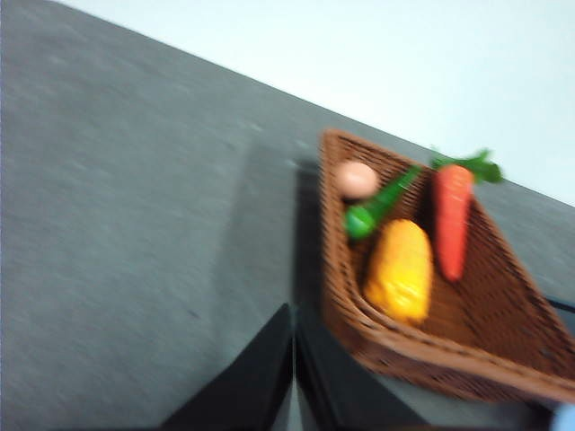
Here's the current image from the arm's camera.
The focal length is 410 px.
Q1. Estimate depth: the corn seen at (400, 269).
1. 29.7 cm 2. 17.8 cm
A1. 1

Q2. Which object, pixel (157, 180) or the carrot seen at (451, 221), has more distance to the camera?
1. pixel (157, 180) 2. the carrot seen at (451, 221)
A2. 2

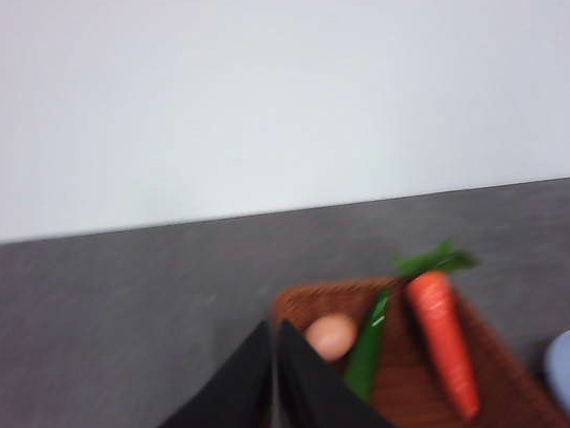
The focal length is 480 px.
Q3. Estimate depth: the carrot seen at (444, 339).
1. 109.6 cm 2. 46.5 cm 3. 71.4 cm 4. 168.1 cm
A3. 2

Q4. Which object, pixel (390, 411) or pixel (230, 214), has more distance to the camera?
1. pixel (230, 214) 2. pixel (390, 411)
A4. 1

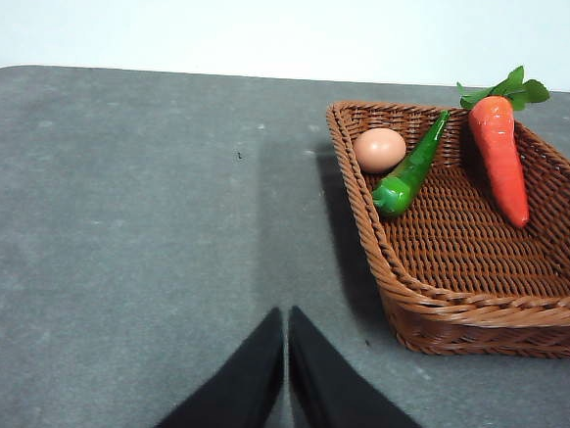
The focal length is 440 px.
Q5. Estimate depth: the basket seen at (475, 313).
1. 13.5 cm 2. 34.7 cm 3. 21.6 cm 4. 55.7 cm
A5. 3

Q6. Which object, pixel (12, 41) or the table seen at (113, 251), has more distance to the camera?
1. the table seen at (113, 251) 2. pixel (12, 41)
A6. 2

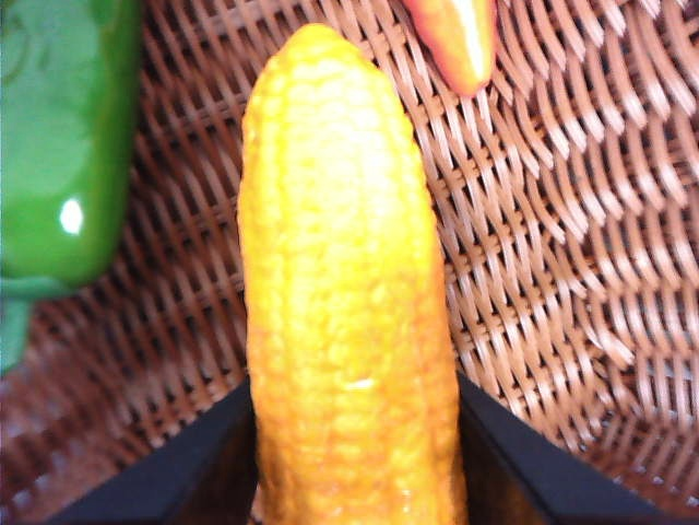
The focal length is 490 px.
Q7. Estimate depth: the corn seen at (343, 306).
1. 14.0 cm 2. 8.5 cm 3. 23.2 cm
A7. 2

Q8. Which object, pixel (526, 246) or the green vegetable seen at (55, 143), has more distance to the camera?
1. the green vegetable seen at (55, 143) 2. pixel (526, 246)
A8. 2

